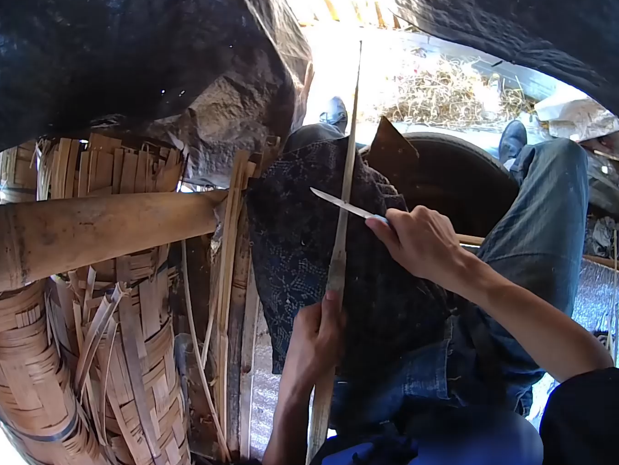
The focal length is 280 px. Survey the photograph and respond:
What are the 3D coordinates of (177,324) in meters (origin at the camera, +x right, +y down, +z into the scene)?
(-0.351, 0.243, 0.658)

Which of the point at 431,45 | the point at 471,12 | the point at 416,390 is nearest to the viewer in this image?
the point at 416,390

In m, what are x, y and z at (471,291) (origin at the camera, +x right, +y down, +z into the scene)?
(0.184, 0.071, 0.279)

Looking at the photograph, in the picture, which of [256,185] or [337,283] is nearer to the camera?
[337,283]

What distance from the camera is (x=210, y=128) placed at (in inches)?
27.26

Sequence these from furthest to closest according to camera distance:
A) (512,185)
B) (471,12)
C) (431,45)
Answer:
1. (431,45)
2. (512,185)
3. (471,12)

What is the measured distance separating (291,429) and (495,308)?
281 mm

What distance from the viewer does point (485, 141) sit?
32.38 inches

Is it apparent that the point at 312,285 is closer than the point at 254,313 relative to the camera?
Yes

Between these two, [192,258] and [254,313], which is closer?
[254,313]

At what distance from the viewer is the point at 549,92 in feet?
2.294

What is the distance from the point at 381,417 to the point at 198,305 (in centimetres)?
49.9

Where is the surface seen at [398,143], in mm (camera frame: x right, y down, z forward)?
(191, -192, 564)

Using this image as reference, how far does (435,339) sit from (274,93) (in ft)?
1.742

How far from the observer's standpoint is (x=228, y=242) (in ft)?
1.718

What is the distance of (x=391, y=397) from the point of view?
279mm

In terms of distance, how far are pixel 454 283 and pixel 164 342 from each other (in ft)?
1.824

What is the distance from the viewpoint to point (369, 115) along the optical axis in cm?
92.1

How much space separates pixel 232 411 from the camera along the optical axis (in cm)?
59.8

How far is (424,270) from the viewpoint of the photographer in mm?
318

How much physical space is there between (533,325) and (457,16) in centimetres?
52.9

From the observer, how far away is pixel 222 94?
1.860 ft

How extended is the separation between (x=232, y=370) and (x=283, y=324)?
0.981 feet
